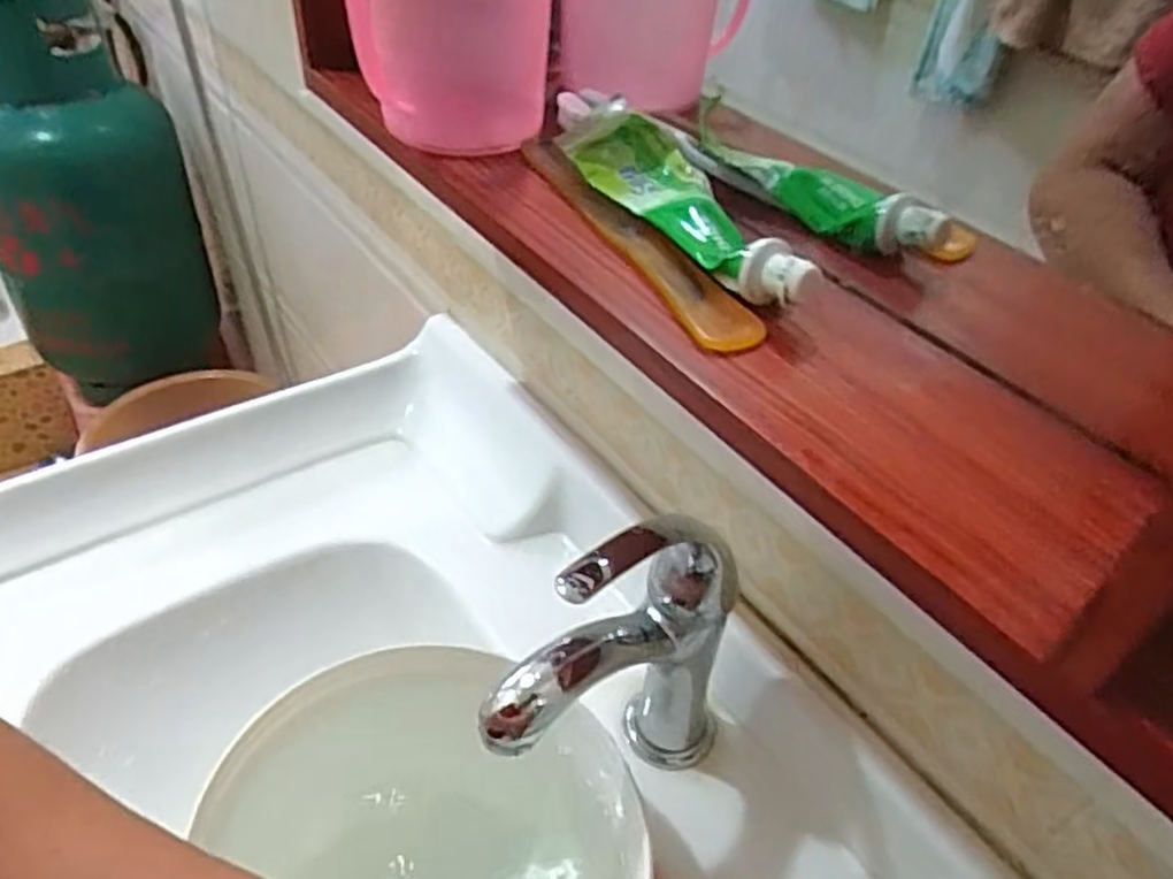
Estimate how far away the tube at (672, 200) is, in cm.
35.7
